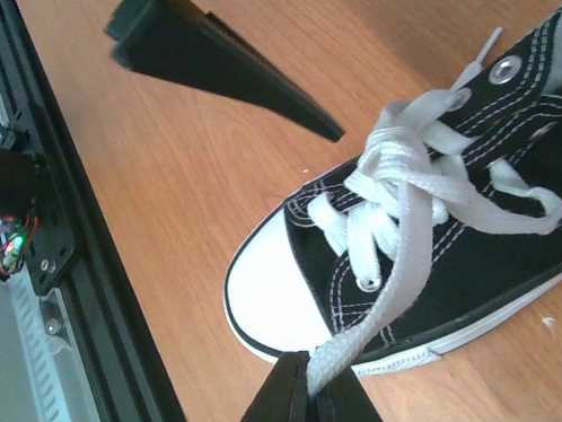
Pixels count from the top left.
Question: What distance separates the surface at (x=269, y=344) from the camera?
Answer: Depth: 193 mm.

Question: What's the z-distance of the surface at (x=260, y=328) from the camera?
Answer: Close to 195 mm.

Question: how far is it the surface at (x=169, y=84) to the surface at (x=269, y=344)
Answer: The distance is about 218 mm.

Question: I wonder if the surface at (x=18, y=298) is further away from the camera than the surface at (x=554, y=324).
Answer: yes

Question: Is the surface at (x=271, y=151) in front of the surface at (x=169, y=84), as seen from the camera?
Answer: yes

Question: At what distance from the camera does the surface at (x=86, y=330) appear?
Answer: Looks like 350 mm.

